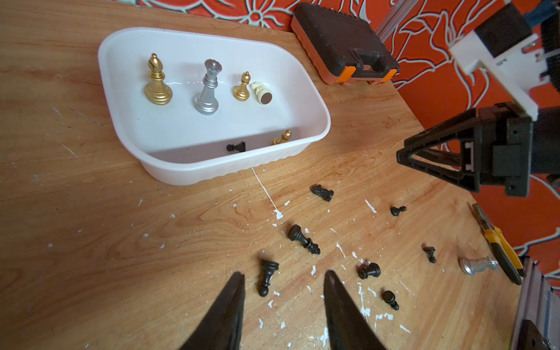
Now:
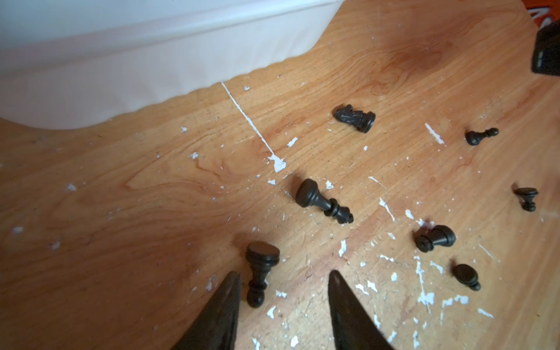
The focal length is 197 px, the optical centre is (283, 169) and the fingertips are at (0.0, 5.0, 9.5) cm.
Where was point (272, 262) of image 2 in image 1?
[276, 268]
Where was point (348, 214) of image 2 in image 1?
[317, 248]
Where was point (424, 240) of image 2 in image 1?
[362, 271]
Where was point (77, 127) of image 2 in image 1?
[179, 185]
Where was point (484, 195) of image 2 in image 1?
[403, 249]
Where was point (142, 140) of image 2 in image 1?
[209, 194]
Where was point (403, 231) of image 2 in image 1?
[350, 265]
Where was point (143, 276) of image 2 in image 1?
[203, 270]
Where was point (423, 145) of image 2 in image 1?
[363, 213]
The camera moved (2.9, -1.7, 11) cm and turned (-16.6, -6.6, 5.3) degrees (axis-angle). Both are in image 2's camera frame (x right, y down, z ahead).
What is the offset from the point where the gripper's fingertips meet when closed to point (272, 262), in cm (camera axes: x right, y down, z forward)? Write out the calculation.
Match in image 1: (276, 268)
Lens distortion: small, but non-square pixels can throw off triangulation
Estimated depth ≈ 11.3 cm
Right of the camera ≈ -0.6 cm
Down from the camera ≈ 5.0 cm
From the fingertips = (right, down, depth) - fingertips = (-0.6, 5.0, 11.3) - (0.0, 5.0, 9.5) = (-0.6, 0.0, 1.8) cm
Would the fingertips close on that exact spot? no
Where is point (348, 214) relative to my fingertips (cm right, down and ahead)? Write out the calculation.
Match in image 1: (317, 248)
Lens distortion: small, but non-square pixels can throw off triangulation
Estimated depth ≈ 14.1 cm
Right of the camera ≈ 4.7 cm
Down from the camera ≈ 3.0 cm
From the fingertips = (right, down, depth) - fingertips = (4.7, 3.0, 14.1) - (0.0, 5.0, 9.5) = (4.7, -2.0, 4.6) cm
Would the fingertips close on that exact spot? no
